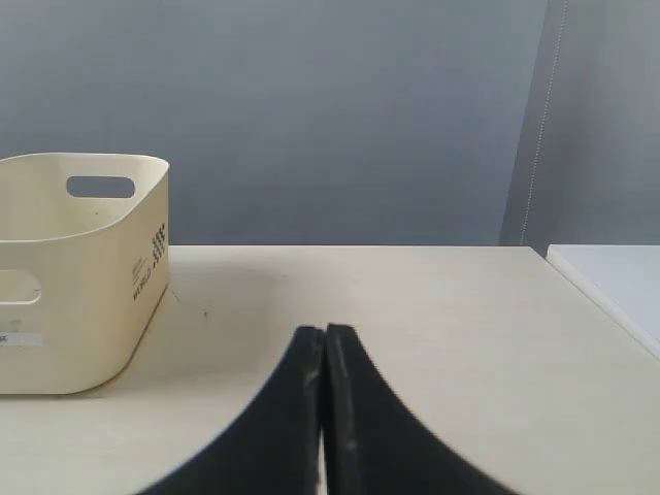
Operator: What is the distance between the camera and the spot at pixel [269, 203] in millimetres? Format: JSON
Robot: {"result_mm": 1040}
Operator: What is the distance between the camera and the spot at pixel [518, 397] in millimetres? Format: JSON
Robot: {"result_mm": 443}
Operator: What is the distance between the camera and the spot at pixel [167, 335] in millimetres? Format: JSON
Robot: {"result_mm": 507}
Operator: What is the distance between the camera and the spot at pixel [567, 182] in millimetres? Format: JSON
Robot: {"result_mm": 1071}
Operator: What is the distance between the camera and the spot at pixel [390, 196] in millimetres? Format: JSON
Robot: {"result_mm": 1061}
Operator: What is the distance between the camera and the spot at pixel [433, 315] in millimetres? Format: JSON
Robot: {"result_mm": 562}
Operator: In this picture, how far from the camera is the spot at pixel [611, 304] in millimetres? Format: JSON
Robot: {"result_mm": 592}
